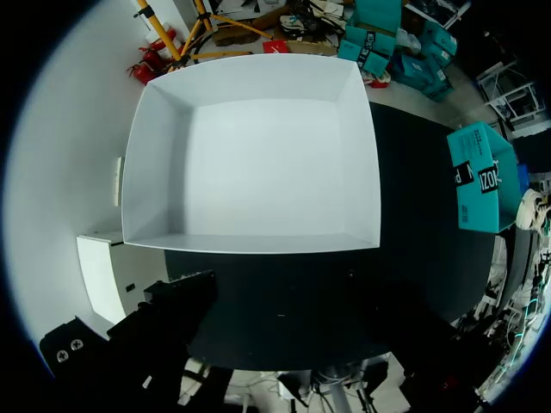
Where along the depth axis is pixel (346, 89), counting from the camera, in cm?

26.4

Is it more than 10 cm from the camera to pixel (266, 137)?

Yes.

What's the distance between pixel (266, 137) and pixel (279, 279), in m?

0.284

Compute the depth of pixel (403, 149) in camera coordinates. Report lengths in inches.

13.5

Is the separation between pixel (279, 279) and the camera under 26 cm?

No.

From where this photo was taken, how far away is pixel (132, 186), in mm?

225

